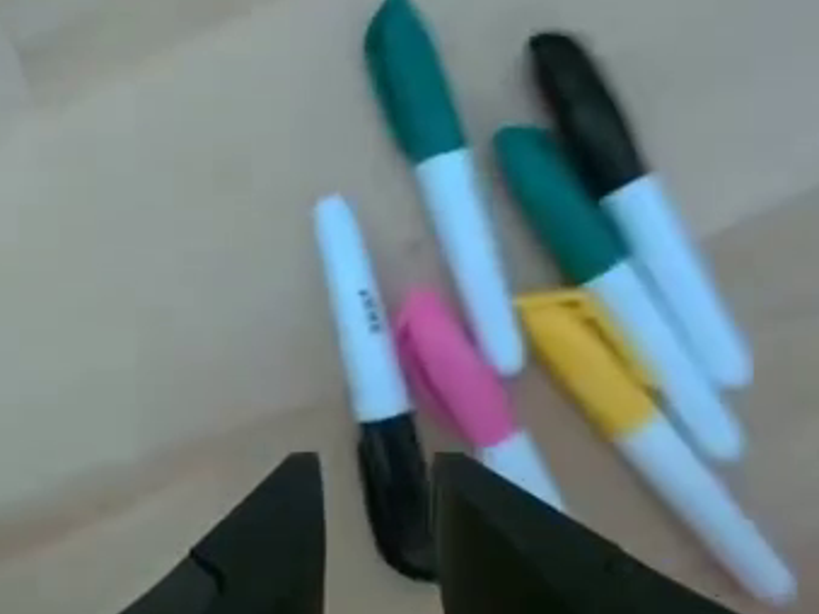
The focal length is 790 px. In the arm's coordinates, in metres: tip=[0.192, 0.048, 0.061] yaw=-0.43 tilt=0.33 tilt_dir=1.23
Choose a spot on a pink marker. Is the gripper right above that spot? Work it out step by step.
Pink marker: pixel (452, 380)
Where the gripper would land: (349, 414)
Gap right in the image: about 0.025 m
Gap up in the image: about 0.008 m
Image right, in the arm's axes = (cos(yaw), sin(yaw)) = (cos(-0.43), sin(-0.43)) = (0.909, -0.417)
Image up, in the arm's axes = (-sin(yaw), cos(yaw)) = (0.417, 0.909)
Move = gap right * image right + gap up * image up = 0.025 * (0.909, -0.417) + 0.008 * (0.417, 0.909) = (0.026, -0.003) m
Goal = tip + move = (0.192, 0.048) + (0.026, -0.003) = (0.218, 0.045) m
Distance to move = sqrt(0.026^2 + (-0.003)^2) = 0.026 m
Lined up (within 0.02 m)? 0.026 >= 0.02, so no
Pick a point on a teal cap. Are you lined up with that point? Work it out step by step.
Teal cap: pixel (399, 47)
Where the gripper would land: (349, 414)
Gap right in the image: about 0.012 m
Gap up in the image: about 0.088 m
Image right, in the arm's axes = (cos(yaw), sin(yaw)) = (cos(-0.43), sin(-0.43)) = (0.909, -0.417)
Image up, in the arm's axes = (-sin(yaw), cos(yaw)) = (0.417, 0.909)
Move = gap right * image right + gap up * image up = 0.012 * (0.909, -0.417) + 0.088 * (0.417, 0.909) = (0.048, 0.075) m
Goal = tip + move = (0.192, 0.048) + (0.048, 0.075) = (0.240, 0.123) m
Distance to move = sqrt(0.048^2 + 0.075^2) = 0.089 m
Lined up (within 0.02 m)? 0.089 >= 0.02, so no
